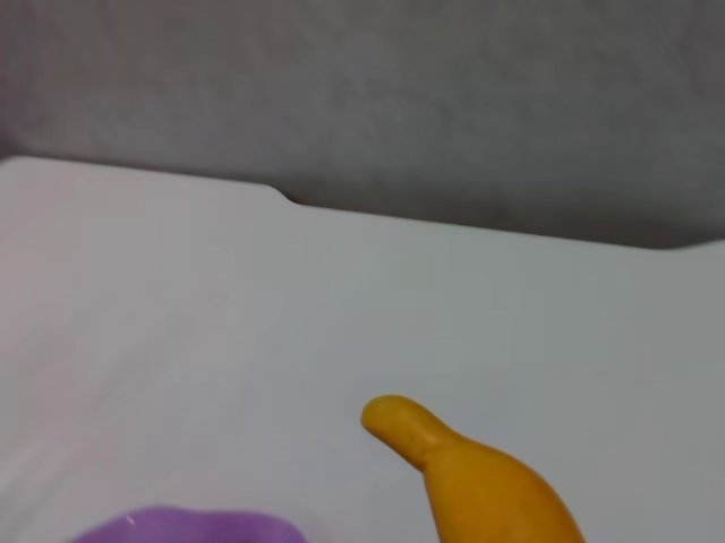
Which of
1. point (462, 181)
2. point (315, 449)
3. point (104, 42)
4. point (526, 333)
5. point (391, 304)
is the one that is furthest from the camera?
point (104, 42)

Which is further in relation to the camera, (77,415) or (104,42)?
(104,42)

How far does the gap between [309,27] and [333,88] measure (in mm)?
55

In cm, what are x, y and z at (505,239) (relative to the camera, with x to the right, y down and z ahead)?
(11.2, -2.8, 56.9)

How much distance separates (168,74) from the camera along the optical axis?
68.2 centimetres

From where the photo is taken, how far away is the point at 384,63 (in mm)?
564

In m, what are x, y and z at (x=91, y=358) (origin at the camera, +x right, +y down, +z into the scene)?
(-0.221, 0.068, 0.549)

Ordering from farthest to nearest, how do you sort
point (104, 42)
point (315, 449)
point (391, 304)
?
point (104, 42), point (391, 304), point (315, 449)

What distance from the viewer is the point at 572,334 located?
0.470 m

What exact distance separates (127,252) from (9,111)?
363 mm

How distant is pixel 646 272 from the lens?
50.7 centimetres

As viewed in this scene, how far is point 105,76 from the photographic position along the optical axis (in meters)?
0.731

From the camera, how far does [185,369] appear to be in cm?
51.6

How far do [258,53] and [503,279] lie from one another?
296 mm

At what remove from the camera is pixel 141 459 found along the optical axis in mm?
454

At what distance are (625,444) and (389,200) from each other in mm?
341

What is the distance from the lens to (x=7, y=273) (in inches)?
26.67

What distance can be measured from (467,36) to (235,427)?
0.331m

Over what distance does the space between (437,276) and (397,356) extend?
9.2 cm

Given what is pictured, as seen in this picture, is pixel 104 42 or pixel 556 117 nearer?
pixel 556 117

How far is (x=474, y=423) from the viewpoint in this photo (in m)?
0.425

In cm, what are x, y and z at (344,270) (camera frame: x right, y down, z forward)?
(-2.1, -0.2, 57.6)

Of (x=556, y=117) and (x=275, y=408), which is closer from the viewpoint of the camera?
(x=275, y=408)
